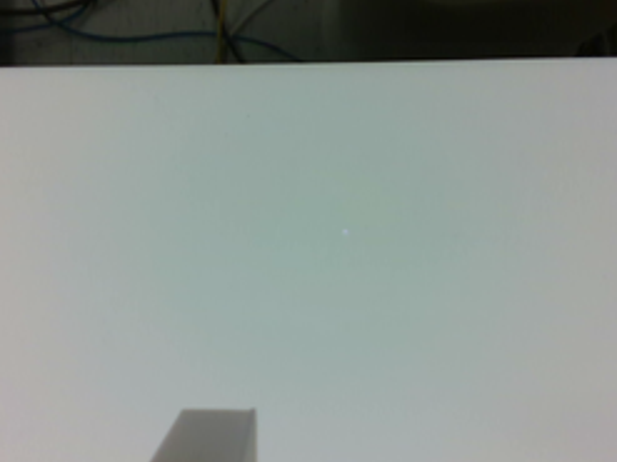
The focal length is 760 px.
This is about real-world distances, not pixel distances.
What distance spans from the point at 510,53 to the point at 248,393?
1.019 meters

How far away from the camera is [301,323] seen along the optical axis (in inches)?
17.23

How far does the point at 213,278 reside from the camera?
17.30 inches

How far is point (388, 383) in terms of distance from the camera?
1.429 ft

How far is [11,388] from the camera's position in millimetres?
433

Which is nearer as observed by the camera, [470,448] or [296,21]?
[470,448]

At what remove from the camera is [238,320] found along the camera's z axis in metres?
0.437

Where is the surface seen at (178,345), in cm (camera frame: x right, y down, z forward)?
(-7.4, 6.5, 43.6)

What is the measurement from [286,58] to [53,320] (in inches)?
45.91

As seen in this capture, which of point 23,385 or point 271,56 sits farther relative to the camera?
point 271,56

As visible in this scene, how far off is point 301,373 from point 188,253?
94 mm

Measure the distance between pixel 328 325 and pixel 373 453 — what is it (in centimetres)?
7.5

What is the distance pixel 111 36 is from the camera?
5.014ft

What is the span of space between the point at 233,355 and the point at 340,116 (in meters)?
0.153

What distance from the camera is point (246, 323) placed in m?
0.437

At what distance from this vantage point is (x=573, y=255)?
1.457ft

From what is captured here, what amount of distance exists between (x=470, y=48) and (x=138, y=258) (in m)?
0.960

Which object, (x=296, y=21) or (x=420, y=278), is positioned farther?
(x=296, y=21)

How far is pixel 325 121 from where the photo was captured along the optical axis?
17.77 inches

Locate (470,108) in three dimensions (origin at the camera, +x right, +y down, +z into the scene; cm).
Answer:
(9.5, -7.2, 45.3)

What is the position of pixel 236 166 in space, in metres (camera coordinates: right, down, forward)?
(-0.042, -0.038, 0.447)
